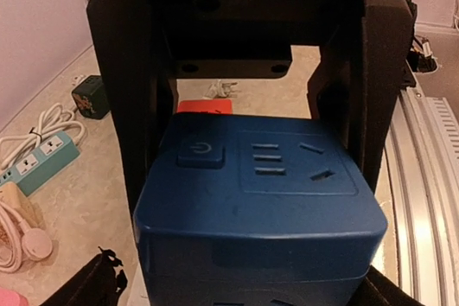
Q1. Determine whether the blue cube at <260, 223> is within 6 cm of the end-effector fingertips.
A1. Yes.

